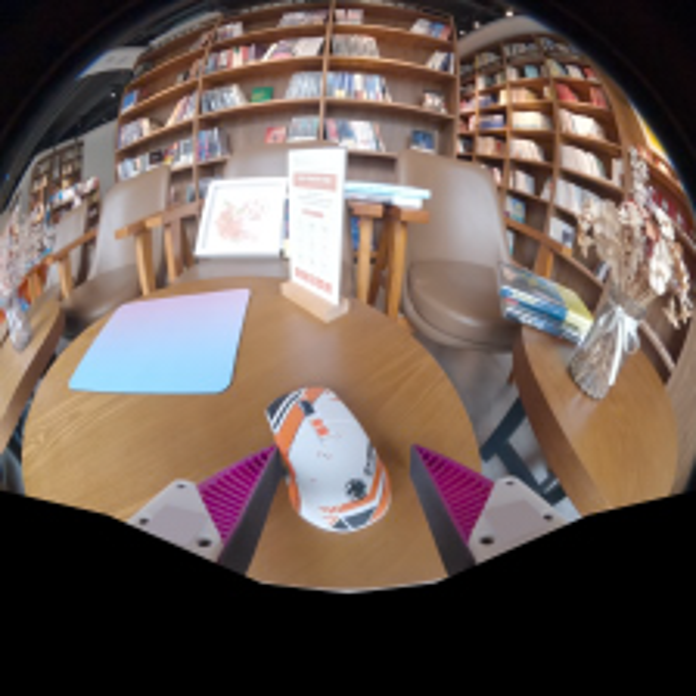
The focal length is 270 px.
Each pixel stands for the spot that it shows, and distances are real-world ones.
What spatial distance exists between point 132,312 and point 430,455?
0.461m

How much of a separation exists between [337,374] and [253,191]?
2.634 ft

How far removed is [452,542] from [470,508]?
0.016 metres

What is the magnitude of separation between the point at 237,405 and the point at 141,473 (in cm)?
11.7

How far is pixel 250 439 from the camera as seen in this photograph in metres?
0.206

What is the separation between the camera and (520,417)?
22.59 inches

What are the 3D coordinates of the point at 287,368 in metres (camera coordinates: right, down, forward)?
(-0.063, 0.022, 0.275)

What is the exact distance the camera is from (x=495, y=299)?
0.655m

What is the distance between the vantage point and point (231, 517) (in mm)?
80

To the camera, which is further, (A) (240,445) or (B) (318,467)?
(A) (240,445)

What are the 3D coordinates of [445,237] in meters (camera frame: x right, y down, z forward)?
(0.344, -0.386, 0.864)

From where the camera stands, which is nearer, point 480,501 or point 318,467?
point 480,501

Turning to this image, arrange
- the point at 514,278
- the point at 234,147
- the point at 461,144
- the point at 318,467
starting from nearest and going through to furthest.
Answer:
the point at 318,467 → the point at 514,278 → the point at 234,147 → the point at 461,144

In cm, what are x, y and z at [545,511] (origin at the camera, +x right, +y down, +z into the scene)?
(7.3, 6.1, 6.4)

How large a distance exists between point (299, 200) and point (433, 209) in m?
0.691

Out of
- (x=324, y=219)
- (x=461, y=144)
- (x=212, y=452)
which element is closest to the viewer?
(x=212, y=452)

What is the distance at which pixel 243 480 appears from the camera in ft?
0.367

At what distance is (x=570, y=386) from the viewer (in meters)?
0.276

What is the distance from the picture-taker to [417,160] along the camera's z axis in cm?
76.7

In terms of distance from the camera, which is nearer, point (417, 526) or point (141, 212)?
point (417, 526)

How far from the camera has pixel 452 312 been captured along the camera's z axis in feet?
1.926

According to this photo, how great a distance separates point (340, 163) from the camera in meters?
0.235

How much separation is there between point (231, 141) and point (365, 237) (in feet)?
5.687
